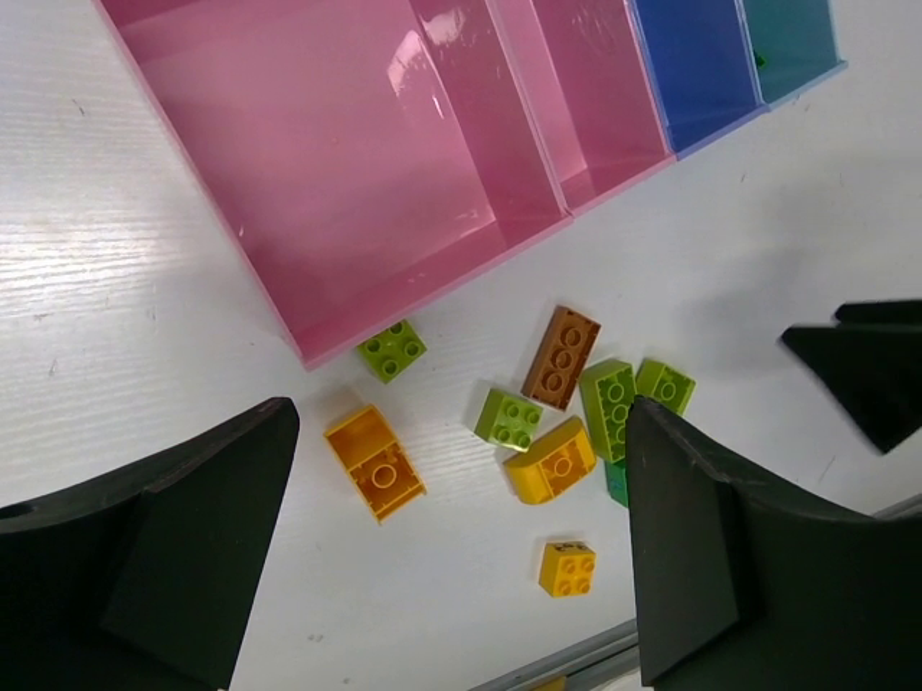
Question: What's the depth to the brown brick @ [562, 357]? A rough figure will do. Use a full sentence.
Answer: The brown brick @ [562, 357] appears at a camera distance of 38 cm.

